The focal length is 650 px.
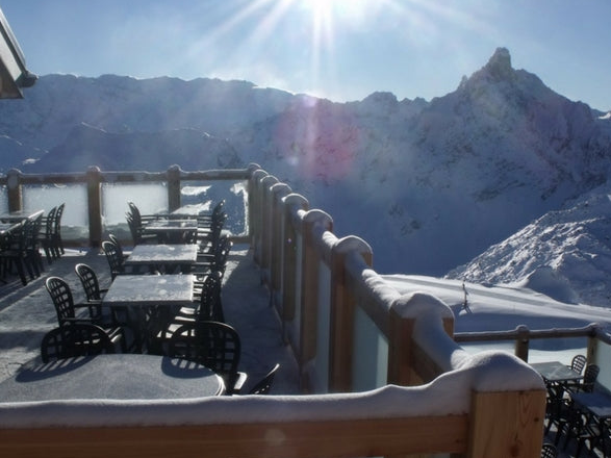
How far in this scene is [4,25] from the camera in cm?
411

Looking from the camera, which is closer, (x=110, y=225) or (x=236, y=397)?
(x=236, y=397)

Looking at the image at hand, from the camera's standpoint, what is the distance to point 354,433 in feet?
5.30

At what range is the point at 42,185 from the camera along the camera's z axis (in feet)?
35.6

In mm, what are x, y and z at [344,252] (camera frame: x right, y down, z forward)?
(220, 135, 3774)

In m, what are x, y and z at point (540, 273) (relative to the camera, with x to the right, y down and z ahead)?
(15.97, 3.01, 45.09)

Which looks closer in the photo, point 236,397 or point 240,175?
point 236,397

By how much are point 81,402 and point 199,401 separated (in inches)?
11.2

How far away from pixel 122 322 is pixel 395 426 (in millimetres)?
4372

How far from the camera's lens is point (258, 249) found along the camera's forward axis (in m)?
9.75

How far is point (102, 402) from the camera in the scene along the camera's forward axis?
5.20ft

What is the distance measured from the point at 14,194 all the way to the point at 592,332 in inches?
408

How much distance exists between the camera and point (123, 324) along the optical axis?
17.3 feet

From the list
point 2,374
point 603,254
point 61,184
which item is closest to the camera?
point 2,374

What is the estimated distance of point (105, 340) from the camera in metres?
3.96

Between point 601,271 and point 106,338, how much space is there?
6841 cm

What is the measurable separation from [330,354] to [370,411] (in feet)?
7.83

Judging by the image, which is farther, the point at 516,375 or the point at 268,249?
the point at 268,249

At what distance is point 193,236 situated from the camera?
9.14 m

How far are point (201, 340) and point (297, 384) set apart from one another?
5.49 feet

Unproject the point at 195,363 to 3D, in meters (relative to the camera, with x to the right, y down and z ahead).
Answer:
(-0.62, 0.76, 3.66)

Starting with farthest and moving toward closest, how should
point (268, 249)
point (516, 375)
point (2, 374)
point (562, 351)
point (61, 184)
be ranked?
point (562, 351) > point (61, 184) > point (268, 249) > point (2, 374) > point (516, 375)

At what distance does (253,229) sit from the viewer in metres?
11.3
